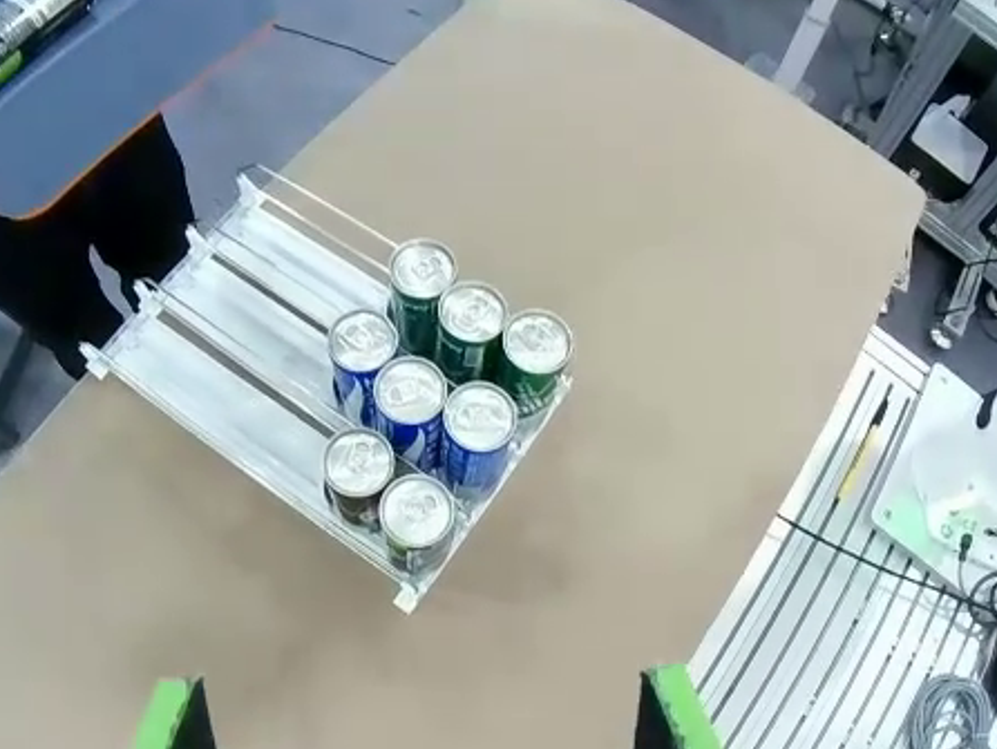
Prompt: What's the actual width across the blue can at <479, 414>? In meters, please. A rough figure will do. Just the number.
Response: 0.05

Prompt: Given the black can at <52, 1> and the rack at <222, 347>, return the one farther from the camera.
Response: rack

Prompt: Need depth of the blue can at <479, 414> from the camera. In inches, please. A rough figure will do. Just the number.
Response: 22

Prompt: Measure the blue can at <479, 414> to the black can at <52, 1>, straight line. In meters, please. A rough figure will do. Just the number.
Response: 0.44

